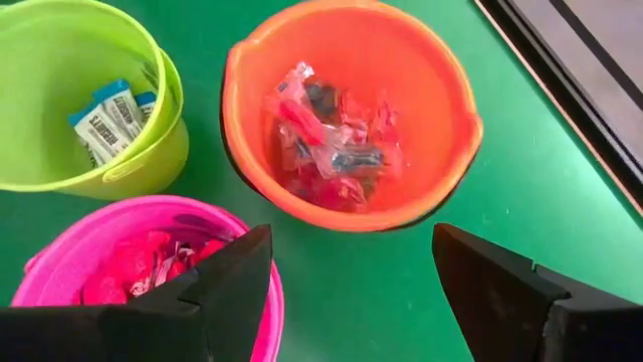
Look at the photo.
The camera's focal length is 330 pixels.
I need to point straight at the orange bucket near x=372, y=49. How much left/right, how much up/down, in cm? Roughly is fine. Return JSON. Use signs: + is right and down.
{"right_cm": 2, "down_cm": -6}
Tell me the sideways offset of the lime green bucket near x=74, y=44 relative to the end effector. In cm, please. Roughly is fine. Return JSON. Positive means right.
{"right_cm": -22}
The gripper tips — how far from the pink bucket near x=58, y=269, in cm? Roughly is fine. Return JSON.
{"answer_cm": 20}
